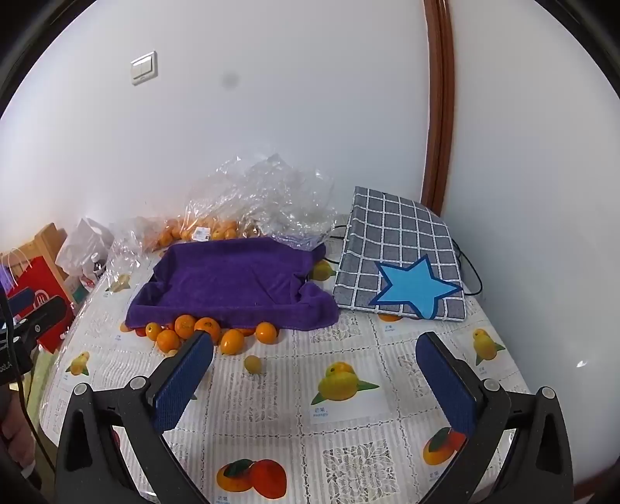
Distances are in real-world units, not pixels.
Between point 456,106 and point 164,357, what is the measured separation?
85.1 cm

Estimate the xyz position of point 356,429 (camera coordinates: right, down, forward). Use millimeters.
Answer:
(50, 197, 232)

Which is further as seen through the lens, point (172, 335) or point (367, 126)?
point (367, 126)

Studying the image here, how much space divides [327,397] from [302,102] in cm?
62.8

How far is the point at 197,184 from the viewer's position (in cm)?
54.7

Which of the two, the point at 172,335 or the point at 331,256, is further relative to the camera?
the point at 331,256

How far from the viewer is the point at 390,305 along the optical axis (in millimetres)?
364

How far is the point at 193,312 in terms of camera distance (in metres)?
0.349

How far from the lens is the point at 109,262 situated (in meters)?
0.437

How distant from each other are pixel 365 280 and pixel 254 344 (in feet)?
0.716

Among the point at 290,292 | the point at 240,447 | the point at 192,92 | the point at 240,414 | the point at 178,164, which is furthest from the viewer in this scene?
the point at 178,164

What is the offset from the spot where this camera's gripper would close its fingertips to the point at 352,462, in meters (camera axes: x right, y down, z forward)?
(0.042, 0.188, 0.069)

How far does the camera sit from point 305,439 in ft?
0.738

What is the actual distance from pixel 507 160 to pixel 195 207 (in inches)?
30.07

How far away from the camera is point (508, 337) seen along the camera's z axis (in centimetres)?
37.6

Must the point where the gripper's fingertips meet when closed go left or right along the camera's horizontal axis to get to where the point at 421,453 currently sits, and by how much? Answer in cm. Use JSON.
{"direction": "right", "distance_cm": 12.5}

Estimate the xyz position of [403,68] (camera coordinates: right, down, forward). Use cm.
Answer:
(23.9, -52.5, 44.8)

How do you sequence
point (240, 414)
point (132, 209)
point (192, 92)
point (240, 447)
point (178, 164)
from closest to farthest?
point (240, 447) < point (240, 414) < point (192, 92) < point (178, 164) < point (132, 209)

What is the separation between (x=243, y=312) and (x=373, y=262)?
25.8 centimetres

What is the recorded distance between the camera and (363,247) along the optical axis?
18.50 inches

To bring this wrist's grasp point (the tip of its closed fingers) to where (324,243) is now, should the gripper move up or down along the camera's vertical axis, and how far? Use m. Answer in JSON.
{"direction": "up", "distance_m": 0.079}

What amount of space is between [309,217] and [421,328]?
32.0 cm

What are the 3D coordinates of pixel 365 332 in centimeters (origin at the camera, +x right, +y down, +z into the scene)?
(7.8, 10.5, 35.1)

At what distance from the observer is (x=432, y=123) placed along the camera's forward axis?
522mm

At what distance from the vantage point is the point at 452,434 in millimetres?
204

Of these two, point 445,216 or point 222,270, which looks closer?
point 222,270

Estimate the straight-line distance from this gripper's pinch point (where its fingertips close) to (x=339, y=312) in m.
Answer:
0.264
